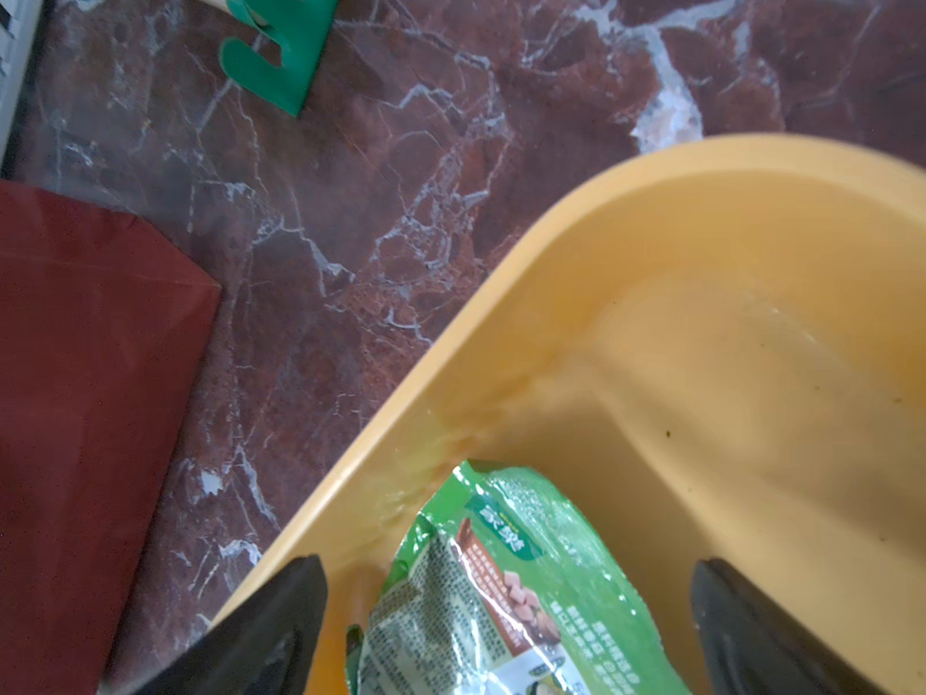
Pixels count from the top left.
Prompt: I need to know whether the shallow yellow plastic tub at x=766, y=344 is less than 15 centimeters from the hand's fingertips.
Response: yes

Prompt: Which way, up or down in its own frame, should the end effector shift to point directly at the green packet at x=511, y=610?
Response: down

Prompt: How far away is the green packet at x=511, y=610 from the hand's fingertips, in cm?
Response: approximately 2.8 centimeters

